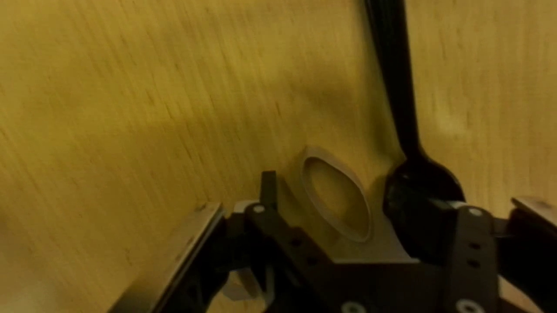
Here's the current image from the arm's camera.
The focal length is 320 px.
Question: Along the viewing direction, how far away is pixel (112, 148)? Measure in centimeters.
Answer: The depth is 18.0 cm.

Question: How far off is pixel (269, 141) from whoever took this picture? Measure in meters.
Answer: Pixel (269, 141) sits about 0.162 m away.

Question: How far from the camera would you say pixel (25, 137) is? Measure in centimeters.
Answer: Roughly 18.7 cm from the viewpoint.

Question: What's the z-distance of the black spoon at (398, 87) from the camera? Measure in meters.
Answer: It's 0.139 m away.

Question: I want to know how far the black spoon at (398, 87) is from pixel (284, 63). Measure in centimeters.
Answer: It comes to 5.1 cm.

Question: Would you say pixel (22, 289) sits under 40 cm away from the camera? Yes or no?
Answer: Yes

